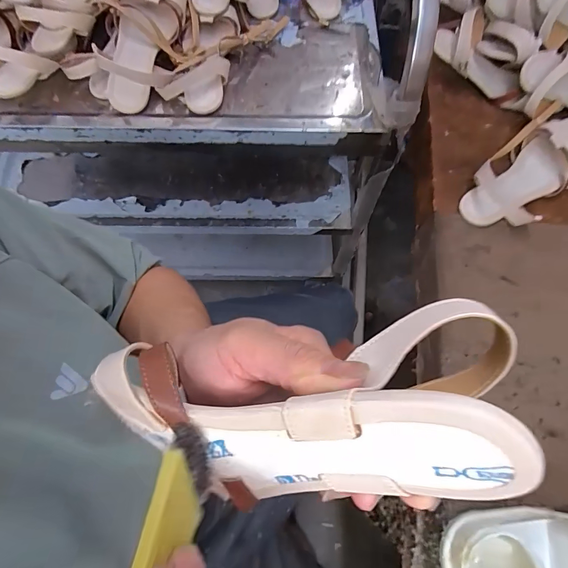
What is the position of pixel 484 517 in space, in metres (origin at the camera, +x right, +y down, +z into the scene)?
(0.203, 0.236, 0.359)

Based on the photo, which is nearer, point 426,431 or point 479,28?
point 426,431

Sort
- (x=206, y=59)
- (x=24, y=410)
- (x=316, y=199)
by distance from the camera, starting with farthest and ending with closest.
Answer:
1. (x=316, y=199)
2. (x=206, y=59)
3. (x=24, y=410)

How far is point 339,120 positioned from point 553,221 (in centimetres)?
33.5

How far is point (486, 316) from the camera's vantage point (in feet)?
0.457

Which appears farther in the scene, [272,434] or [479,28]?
[479,28]

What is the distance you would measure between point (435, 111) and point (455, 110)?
0.031 metres

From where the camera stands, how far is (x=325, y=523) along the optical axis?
37.39 inches

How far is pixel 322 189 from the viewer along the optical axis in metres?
0.792

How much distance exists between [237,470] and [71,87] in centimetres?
60.2

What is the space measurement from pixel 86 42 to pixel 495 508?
0.823 meters

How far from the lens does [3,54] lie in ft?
1.529

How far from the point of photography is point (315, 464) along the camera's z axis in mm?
152

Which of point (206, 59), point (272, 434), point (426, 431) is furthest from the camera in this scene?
point (206, 59)

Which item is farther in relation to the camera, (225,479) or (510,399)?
(510,399)

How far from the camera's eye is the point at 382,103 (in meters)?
0.509

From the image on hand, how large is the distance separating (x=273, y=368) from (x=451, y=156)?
519mm

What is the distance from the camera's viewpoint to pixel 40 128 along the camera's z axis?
505 mm

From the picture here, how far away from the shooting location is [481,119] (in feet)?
1.841

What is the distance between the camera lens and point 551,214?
502 mm

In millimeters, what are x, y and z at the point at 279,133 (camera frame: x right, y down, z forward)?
(-6, -216, 511)

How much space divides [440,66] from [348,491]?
2.249 feet

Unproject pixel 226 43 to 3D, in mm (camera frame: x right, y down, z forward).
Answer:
(-85, -352, 522)
